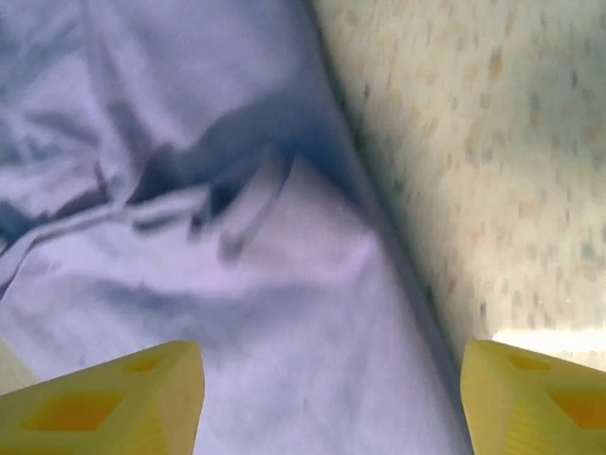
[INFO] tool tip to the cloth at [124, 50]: 12.9 centimeters.
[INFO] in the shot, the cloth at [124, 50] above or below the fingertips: Above.
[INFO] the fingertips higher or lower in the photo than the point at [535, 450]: Higher.
